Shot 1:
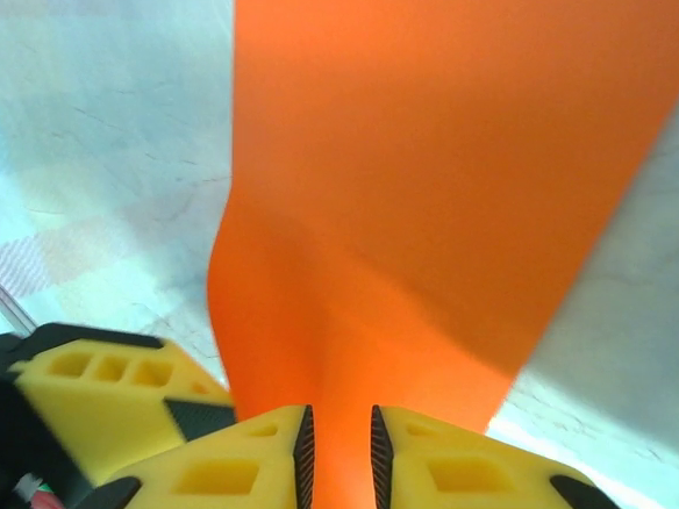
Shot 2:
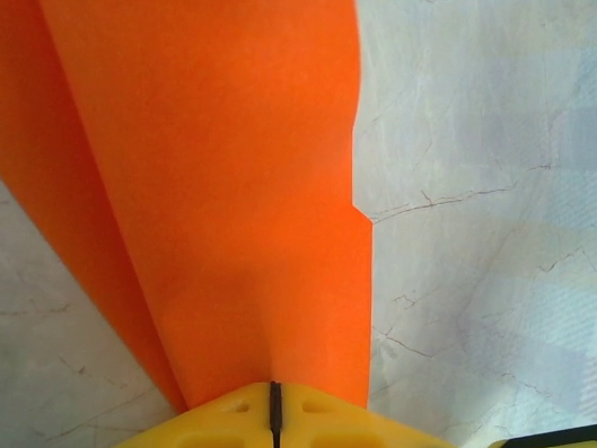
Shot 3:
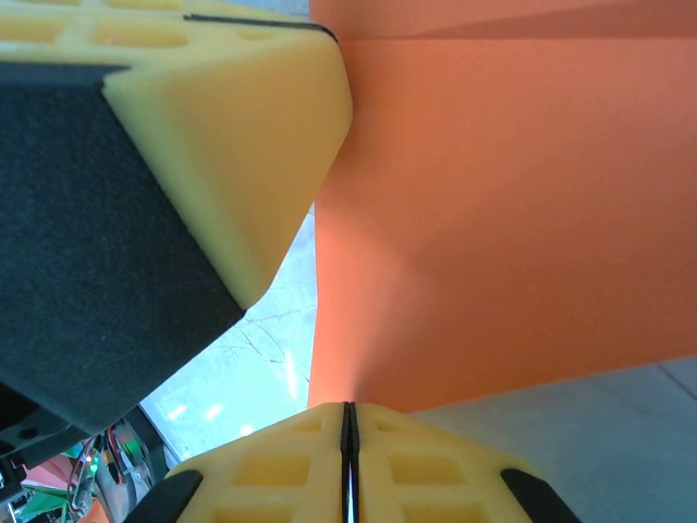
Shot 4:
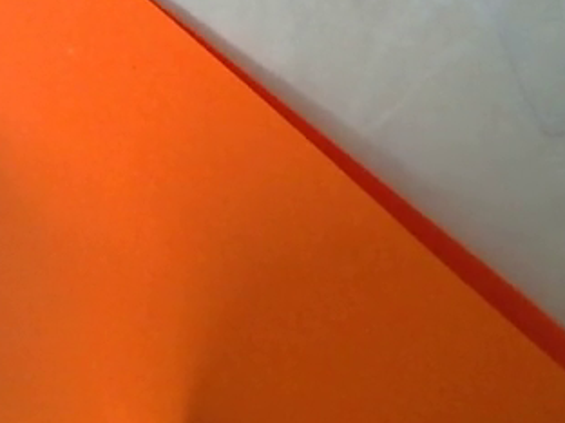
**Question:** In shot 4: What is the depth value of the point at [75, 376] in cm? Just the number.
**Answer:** 10.4

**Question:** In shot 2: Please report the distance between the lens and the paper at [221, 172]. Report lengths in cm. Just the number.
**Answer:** 7.7

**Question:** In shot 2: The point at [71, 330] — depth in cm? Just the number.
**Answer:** 6.3

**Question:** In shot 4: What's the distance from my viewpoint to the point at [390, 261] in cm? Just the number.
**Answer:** 6.4

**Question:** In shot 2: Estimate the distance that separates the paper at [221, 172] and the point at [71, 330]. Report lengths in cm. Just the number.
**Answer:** 3.5

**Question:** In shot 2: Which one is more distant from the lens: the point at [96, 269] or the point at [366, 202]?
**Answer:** point at [366, 202]

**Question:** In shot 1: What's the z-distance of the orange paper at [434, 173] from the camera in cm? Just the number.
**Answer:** 9.5

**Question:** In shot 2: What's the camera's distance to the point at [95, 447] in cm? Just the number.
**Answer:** 6.8

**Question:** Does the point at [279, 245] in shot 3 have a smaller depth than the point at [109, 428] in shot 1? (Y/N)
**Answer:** Y

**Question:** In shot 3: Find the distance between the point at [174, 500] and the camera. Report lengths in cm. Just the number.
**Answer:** 5.6

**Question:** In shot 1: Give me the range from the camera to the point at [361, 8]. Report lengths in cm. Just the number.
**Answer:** 9.2

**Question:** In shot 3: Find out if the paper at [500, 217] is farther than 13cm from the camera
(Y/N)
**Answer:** N

